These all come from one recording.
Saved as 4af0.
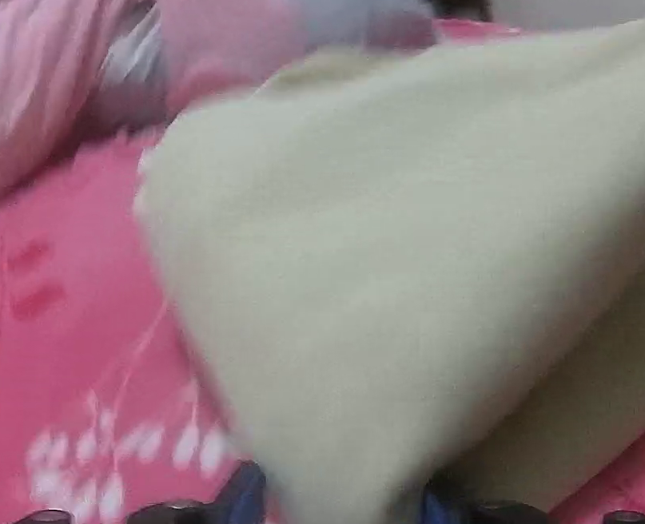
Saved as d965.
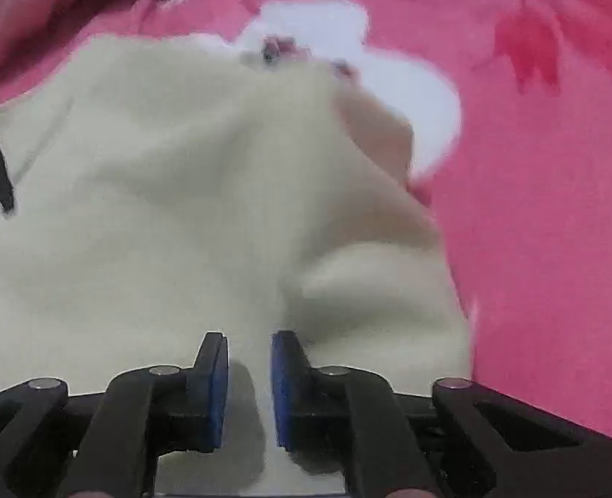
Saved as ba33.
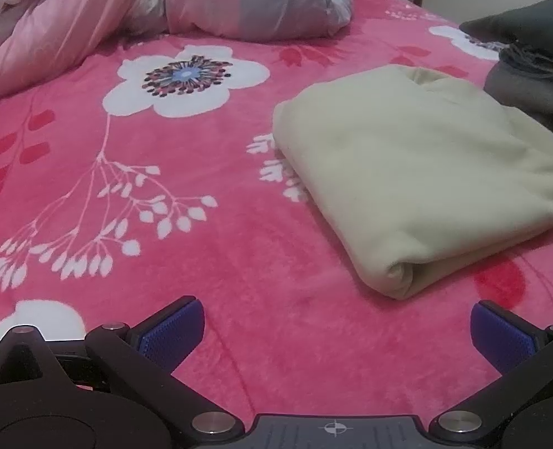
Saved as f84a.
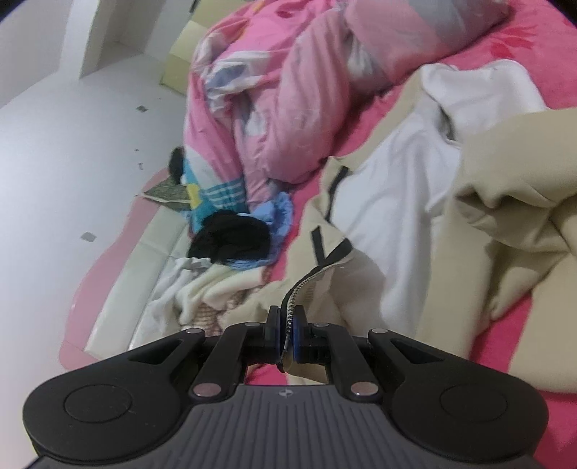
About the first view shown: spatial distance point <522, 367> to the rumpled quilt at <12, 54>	68.3 centimetres
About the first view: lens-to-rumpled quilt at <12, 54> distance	60.5 centimetres
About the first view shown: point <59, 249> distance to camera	46.7 centimetres
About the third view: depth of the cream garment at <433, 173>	28.5 centimetres
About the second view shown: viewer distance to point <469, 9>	29.6 centimetres
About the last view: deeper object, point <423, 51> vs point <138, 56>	point <138, 56>
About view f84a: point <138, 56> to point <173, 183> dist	180.8 centimetres
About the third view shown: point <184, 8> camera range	66.0 centimetres
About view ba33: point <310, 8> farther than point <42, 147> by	15.8 centimetres
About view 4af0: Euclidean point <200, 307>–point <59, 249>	32.2 centimetres
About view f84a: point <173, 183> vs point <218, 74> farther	point <173, 183>
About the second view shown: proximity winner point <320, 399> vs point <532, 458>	point <532, 458>
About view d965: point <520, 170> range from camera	21.3 centimetres
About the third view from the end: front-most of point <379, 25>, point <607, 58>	point <607, 58>
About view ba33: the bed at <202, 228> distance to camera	32.9 centimetres
